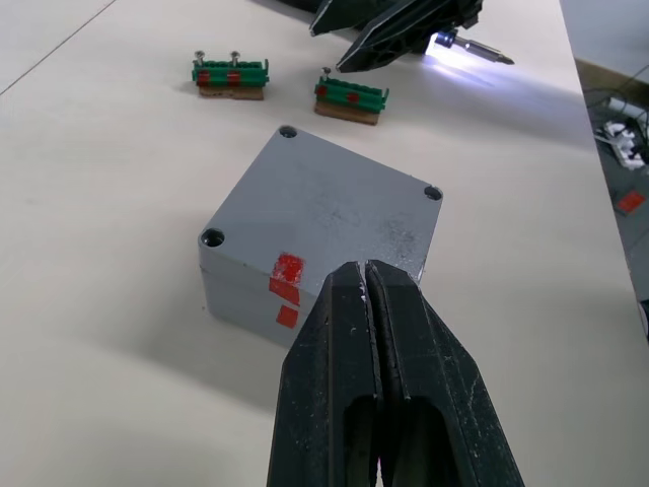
The distance from the camera to the box located at (x=243, y=288) comes out to 146 mm.
The distance from the camera to the spot at (x=283, y=171) comes out to 164 mm.
The distance from the camera to the spot at (x=390, y=193) comes out to 168 mm.
The distance from the camera to the spot at (x=265, y=168) comes out to 163 mm.
The distance from the camera to the spot at (x=409, y=257) comes out to 150 mm.
The distance from the camera to the spot at (x=389, y=281) comes out to 78 mm.
Along the camera's viewing axis, the spot at (x=242, y=212) is 148 mm out.
The picture puts the spot at (x=218, y=347) at a depth of 163 mm.
